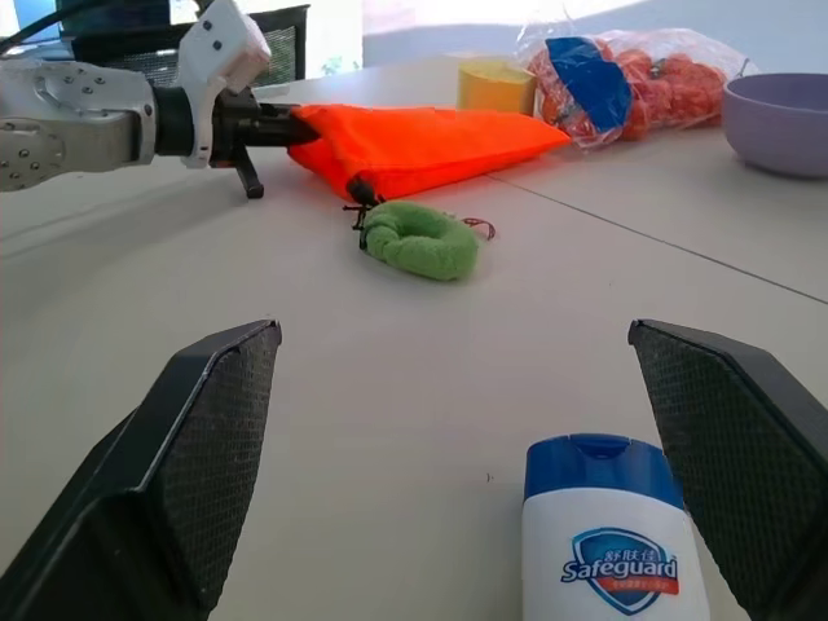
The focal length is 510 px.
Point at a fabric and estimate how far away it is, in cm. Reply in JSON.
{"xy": [406, 152], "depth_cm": 36.9}
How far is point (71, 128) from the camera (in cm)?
28.6
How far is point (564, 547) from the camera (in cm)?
13.6
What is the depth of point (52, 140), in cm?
28.2
